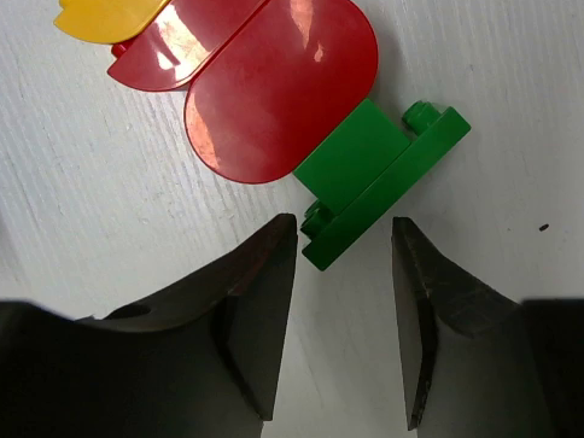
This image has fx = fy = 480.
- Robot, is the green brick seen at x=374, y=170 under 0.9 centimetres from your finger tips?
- No.
